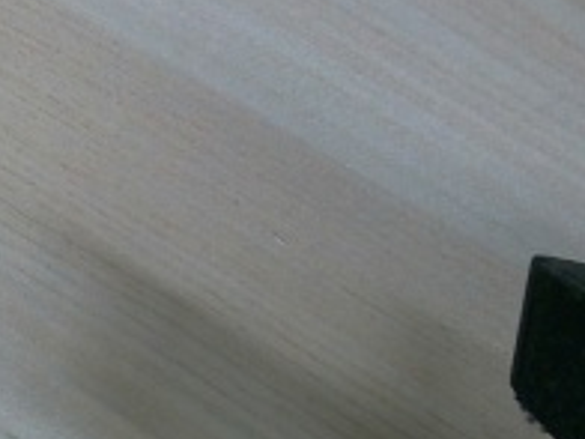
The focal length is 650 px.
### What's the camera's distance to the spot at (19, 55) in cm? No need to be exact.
13 cm

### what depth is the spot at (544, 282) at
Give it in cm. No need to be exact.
9 cm

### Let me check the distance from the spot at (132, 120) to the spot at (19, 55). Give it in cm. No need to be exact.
3 cm

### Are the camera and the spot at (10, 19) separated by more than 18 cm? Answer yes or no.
no

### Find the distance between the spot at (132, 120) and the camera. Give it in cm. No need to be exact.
13 cm

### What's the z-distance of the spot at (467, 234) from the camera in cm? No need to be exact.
13 cm

